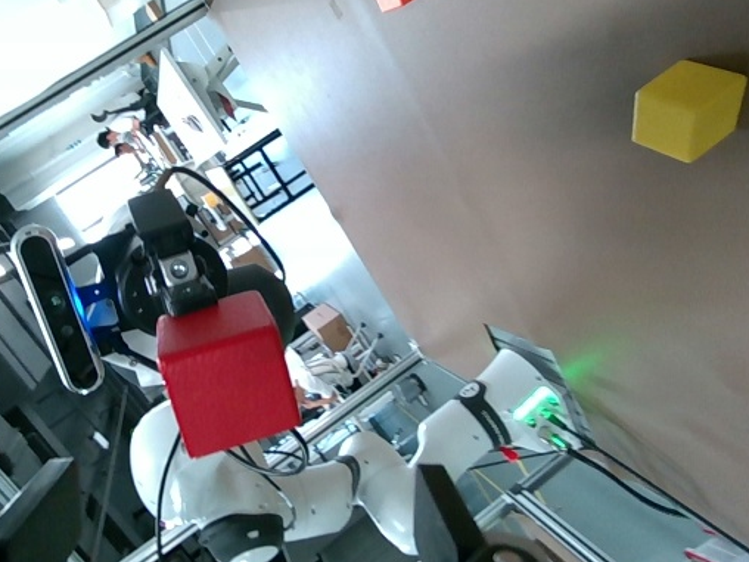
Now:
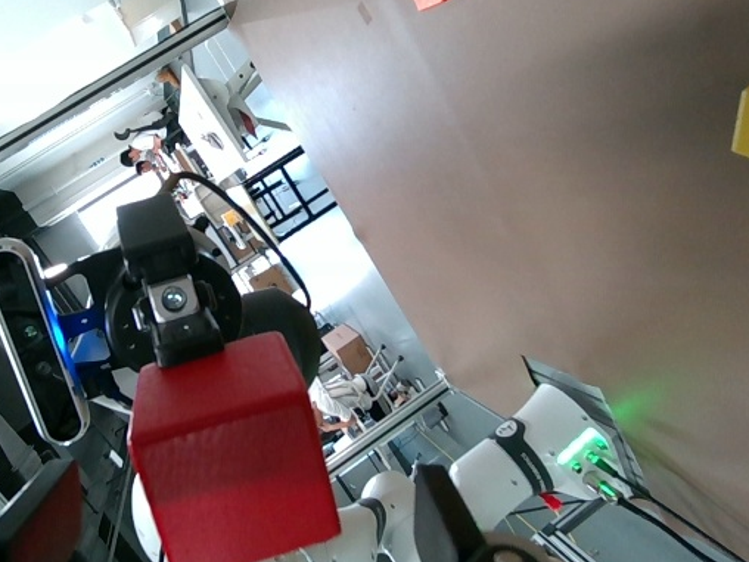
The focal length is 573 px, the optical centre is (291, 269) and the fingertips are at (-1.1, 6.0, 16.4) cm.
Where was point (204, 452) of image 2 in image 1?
[207, 367]
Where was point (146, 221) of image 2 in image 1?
[155, 210]
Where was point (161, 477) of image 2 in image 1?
[179, 384]
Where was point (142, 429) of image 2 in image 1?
[166, 352]
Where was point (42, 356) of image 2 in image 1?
[65, 320]
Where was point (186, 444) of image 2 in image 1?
[195, 362]
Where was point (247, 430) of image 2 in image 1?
[237, 353]
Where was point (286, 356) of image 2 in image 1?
[262, 305]
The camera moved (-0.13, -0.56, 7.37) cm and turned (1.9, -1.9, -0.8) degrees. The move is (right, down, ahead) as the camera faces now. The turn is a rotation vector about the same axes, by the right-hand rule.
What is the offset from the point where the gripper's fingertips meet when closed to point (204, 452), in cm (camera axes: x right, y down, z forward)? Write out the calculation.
Same point in image 1: (207, 367)
Lens distortion: small
Corrected for the turn = (207, 367) rotated by (-1.9, 1.9, 0.8) degrees = (224, 385)
Shift in y = 385 - 452 = -67 px
Pixels from centre = 385 - 269 = 116 px
Depth = (focal length * move down - pixels from centre * move ahead) / shift = (573 * (-0.56) - 116 * 7.37) / (-67) = (-320.88 - 854.92) / (-67) = -1175.8 / (-67) = 17.5 cm
Right of the camera = (x - centre x) * depth / focal length = (204 - 291) * 17.5 / 573 = -2.7 cm
Down from the camera = (y - centre y) * depth / focal length = (452 - 269) * 17.5 / 573 = 5.6 cm
From the fingertips = (right, down, depth) - fingertips = (-2.7, 5.6, 17.5) - (-1.1, 6.0, 16.4) = (-1.6, -0.4, 1.1) cm
If I closed now, would that point be between the fingertips? maybe
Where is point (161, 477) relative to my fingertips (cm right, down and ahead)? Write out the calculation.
Same point in image 1: (179, 384)
Lens distortion: small
Corrected for the turn = (179, 384) rotated by (-1.9, 1.9, 0.8) degrees = (196, 402)
Shift in y = 402 - 477 = -75 px
Pixels from centre = 402 - 269 = 133 px
Depth = (focal length * move down - pixels from centre * move ahead) / shift = (573 * (-0.56) - 133 * 7.37) / (-75) = (-320.88 - 980.21) / (-75) = -1301.09 / (-75) = 17.3 cm
Right of the camera = (x - centre x) * depth / focal length = (161 - 291) * 17.3 / 573 = -3.9 cm
Down from the camera = (y - centre y) * depth / focal length = (477 - 269) * 17.3 / 573 = 6.3 cm
From the fingertips = (right, down, depth) - fingertips = (-3.9, 6.3, 17.3) - (-1.1, 6.0, 16.4) = (-2.8, 0.3, 0.9) cm
If I closed now, would that point be between the fingertips? maybe
